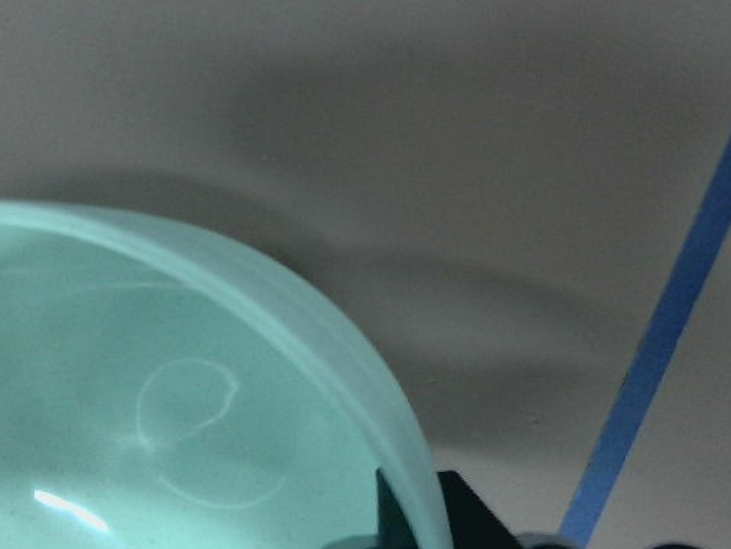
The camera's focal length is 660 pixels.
What's the 3D distance the point at [388, 9] to the point at [59, 392]? Measure in centimetres. Roughly is fine. Reply in plain English.
=> Roughly 14 cm.
What's the 3D distance the point at [371, 501] to the point at [512, 369]? Measure in centimetres. Roughly is fine. Reply in plain English.
=> Roughly 5 cm.
What's the 3D distance the point at [601, 396] to the point at [452, 102]? Measure in centimetres. Roughly is fine. Reply in plain English.
=> Roughly 9 cm.
